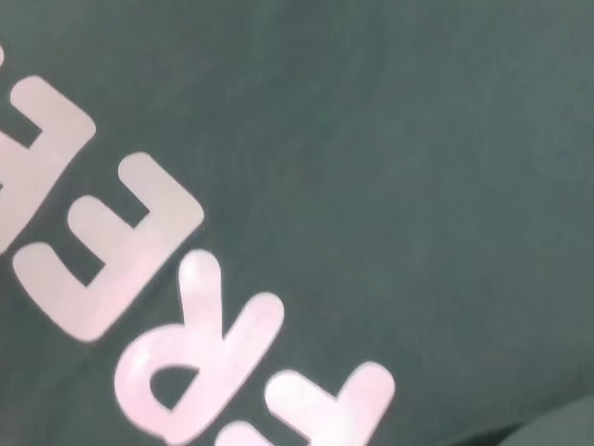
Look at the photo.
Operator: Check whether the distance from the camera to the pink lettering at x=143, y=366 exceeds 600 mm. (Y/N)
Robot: N
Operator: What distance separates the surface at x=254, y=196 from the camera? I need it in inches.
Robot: 10 in
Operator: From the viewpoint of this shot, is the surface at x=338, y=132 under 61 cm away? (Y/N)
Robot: Y
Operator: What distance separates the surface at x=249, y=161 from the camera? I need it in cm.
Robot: 25 cm
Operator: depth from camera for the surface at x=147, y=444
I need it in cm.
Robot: 22 cm
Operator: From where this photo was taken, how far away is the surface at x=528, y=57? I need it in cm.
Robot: 27 cm
